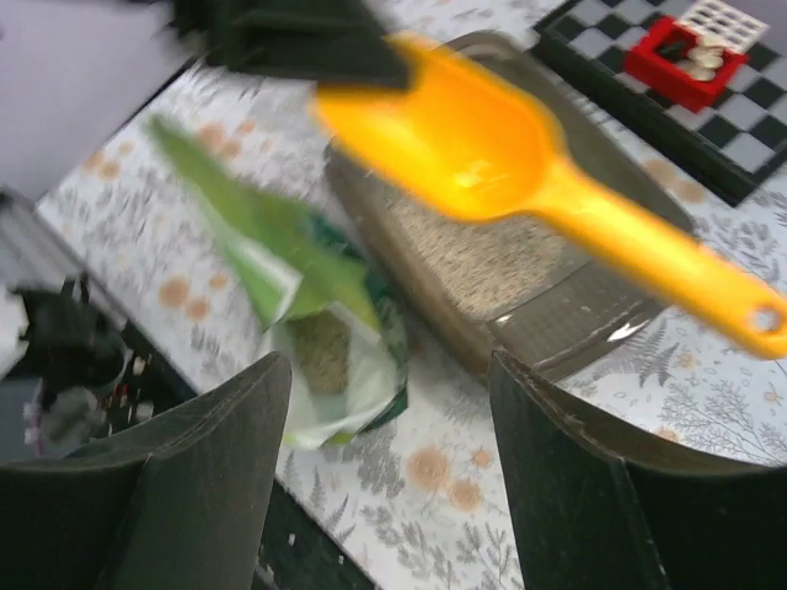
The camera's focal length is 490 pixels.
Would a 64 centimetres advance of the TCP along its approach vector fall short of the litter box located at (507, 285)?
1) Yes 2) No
2
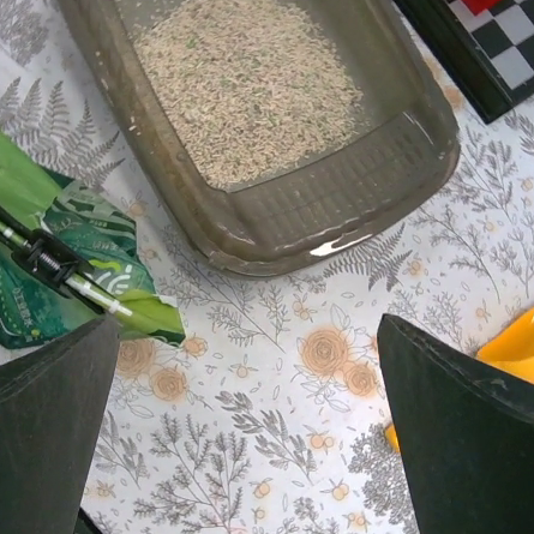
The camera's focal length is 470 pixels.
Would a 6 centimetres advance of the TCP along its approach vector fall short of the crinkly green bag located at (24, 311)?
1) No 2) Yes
2
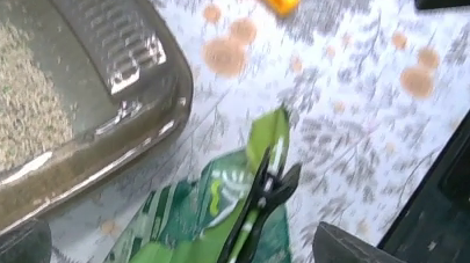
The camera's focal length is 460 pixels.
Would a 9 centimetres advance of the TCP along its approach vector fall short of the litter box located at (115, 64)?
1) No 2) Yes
2
